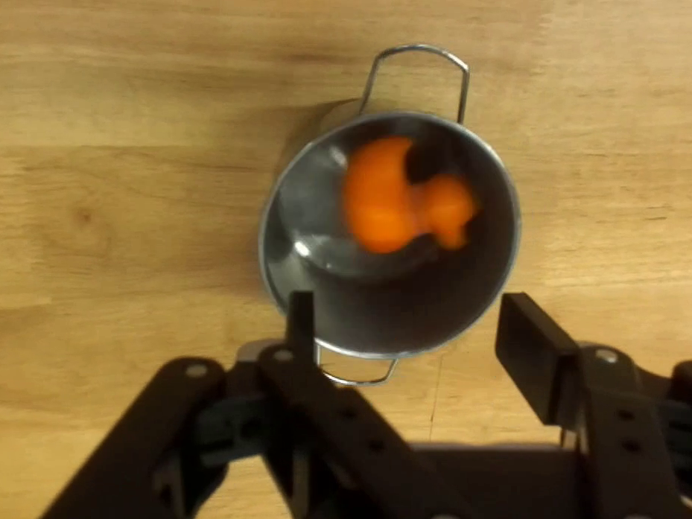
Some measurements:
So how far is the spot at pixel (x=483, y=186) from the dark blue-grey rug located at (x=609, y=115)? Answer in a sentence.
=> This image doesn't seem to have a dark blue-grey rug in it.
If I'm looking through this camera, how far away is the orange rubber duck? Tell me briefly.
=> Roughly 0.240 m.
